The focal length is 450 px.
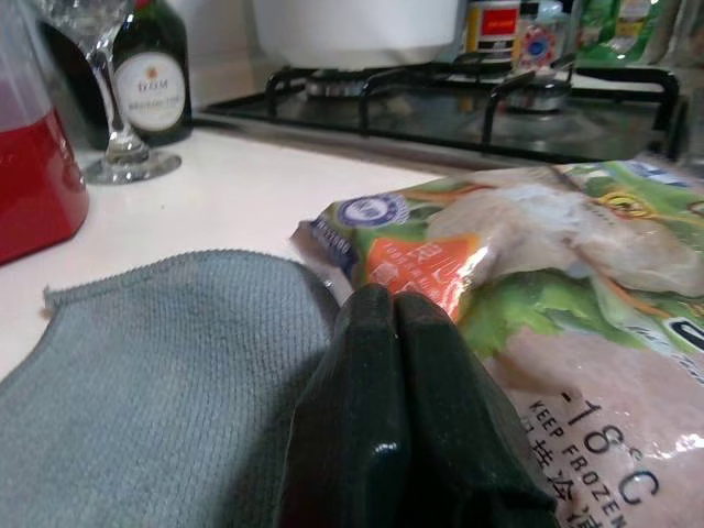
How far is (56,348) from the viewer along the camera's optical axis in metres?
0.130

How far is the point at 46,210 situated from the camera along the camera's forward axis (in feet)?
0.676

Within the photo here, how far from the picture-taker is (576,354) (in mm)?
90

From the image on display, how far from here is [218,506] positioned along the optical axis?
86 millimetres

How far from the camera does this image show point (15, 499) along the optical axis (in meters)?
0.091

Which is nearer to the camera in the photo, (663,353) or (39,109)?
(663,353)

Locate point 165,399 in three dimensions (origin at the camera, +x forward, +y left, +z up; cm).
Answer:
(11.0, 4.7, -3.3)

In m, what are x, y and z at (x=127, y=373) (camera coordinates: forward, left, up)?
(0.118, 0.061, -0.029)

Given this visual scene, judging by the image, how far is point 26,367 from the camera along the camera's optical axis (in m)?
0.127

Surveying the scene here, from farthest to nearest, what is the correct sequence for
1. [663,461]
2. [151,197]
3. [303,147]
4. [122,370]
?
[303,147] > [151,197] > [122,370] > [663,461]

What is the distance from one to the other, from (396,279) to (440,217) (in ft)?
0.117

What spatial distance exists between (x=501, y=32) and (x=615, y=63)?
174 mm

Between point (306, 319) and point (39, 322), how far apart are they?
10.3 centimetres

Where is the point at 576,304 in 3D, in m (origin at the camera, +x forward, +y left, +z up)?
(0.107, -0.053, -0.009)

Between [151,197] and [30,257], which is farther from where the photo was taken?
[151,197]

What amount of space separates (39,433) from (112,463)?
2.4cm

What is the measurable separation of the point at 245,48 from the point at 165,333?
1.648ft

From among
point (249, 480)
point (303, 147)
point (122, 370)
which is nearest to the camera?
point (249, 480)

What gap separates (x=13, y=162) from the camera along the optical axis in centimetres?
19.0

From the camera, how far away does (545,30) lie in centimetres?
59.1

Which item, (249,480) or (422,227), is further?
(422,227)

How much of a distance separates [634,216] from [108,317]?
17.8cm

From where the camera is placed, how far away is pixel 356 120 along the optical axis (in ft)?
1.218
